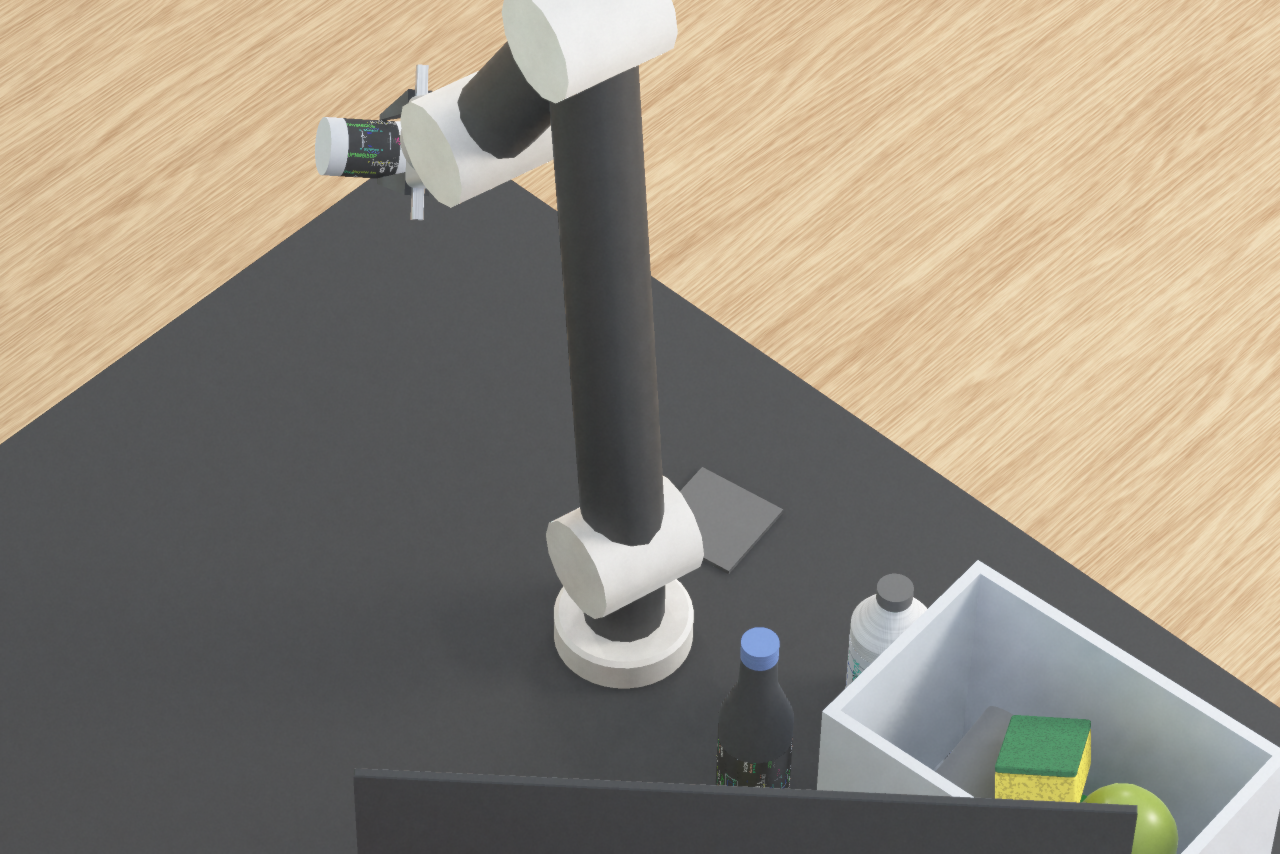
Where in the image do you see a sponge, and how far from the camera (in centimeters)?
(1044,759), 343.8 centimeters

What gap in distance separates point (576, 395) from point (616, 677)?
0.967 ft

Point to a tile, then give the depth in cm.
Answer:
(727, 518), 386.7 cm

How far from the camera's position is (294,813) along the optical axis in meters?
3.66

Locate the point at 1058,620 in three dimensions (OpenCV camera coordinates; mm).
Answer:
(329, 152, 3519)

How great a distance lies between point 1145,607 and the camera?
4.63m

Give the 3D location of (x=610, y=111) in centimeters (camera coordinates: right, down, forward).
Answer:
(-2.2, -23.5, 333.6)

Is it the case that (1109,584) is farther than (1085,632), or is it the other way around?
(1109,584)

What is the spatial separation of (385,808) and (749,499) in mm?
783

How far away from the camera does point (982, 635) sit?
11.809 feet

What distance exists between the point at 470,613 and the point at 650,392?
13.57 inches

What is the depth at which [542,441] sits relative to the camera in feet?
12.89

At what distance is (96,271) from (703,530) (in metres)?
1.29

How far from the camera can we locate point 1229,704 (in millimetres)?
3745

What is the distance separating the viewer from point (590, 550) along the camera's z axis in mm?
3637

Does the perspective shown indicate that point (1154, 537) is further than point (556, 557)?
Yes

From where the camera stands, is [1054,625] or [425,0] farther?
[425,0]

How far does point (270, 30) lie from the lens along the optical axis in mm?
5193

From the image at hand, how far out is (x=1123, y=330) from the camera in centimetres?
489.5
